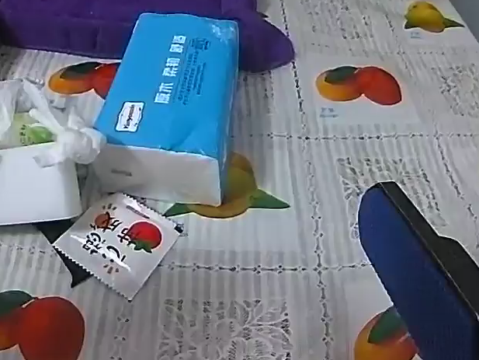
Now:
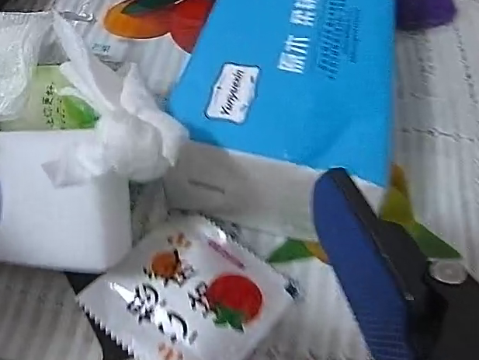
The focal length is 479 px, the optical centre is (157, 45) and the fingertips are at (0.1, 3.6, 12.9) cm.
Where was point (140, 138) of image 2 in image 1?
[81, 140]
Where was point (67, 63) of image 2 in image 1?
[33, 109]
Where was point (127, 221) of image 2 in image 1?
[77, 190]
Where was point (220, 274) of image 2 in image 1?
[135, 222]
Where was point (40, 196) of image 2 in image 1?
[32, 175]
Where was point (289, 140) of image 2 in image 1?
[161, 139]
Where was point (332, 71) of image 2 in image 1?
[185, 100]
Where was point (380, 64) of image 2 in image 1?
[216, 94]
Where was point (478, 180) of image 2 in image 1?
[304, 162]
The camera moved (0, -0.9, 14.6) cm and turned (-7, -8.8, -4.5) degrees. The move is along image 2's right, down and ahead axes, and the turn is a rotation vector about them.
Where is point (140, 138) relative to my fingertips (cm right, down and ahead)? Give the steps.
Match in image 1: (81, 140)
Lens distortion: small
With the camera's turn undone = (81, 140) rotated by (7, 8.8, 4.5) degrees = (151, 76)
Disparity in y = 76 − 138 = -62 px
Pixels from centre = 76 − 45 = 31 px
Depth = (focal length × move down − pixels from centre × move ahead) ÷ disparity = (479 × (-0.9) − 31 × 14.6) ÷ (-62) = (-431.1 − 452.6) ÷ (-62) = -883.7 ÷ (-62) = 14.3 cm
Right of the camera = (x − centre x) × depth ÷ focal length = (140 − 157) × 14.3 ÷ 479 = -0.5 cm
Down from the camera = (y − centre y) × depth ÷ focal length = (138 − 45) × 14.3 ÷ 479 = 2.8 cm
Offset = (right, down, depth) − fingertips = (-0.5, 2.8, 14.3) − (0.1, 3.6, 12.9) = (-0.6, -0.8, 1.4) cm
Between the fingers? no
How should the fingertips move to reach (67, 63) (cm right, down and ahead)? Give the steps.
Match in image 1: (33, 109)
Lens distortion: too large to triangulate
Depth by eye ≈ 20.8 cm
Right of the camera = (x − centre x) × depth ÷ focal length = (67 − 157) × 20.8 ÷ 479 = -3.9 cm
Down from the camera = (y − centre y) × depth ÷ focal length = (63 − 45) × 20.8 ÷ 479 = 0.8 cm
Offset = (right, down, depth) − fingertips = (-3.9, 0.8, 20.8) − (0.1, 3.6, 12.9) = (-4.0, -2.8, 7.9) cm
Between the fingers? no
